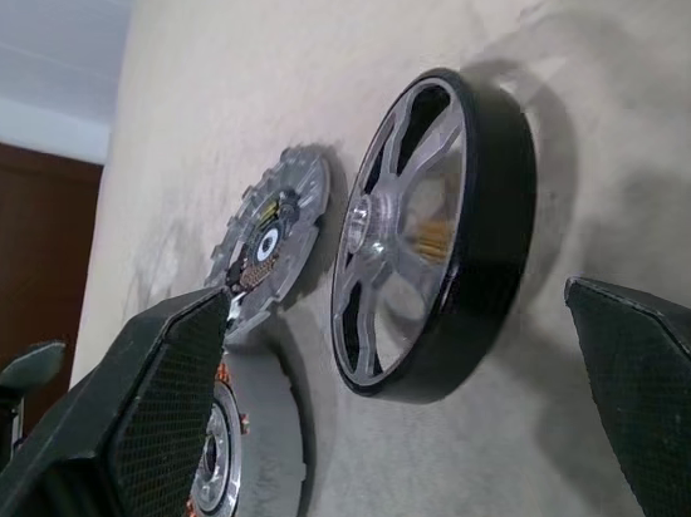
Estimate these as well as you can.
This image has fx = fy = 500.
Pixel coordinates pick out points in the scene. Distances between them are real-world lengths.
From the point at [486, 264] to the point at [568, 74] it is 6cm.
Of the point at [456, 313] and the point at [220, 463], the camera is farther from the point at [220, 463].
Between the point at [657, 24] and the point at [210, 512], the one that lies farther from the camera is the point at [210, 512].
